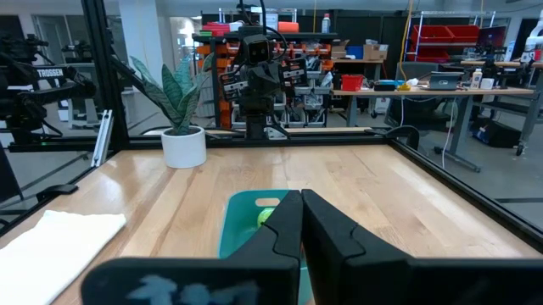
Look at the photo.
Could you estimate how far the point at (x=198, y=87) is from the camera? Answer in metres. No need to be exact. Approximately 0.59 m.
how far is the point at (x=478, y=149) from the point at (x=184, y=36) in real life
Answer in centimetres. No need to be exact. Just about 444 cm.
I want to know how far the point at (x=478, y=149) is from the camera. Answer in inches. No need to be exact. Somewhere near 123 in.
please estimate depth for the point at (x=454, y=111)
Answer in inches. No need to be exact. About 113 in.
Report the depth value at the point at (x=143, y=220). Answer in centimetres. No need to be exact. Roughly 42 cm.
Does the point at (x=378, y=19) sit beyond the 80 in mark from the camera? yes
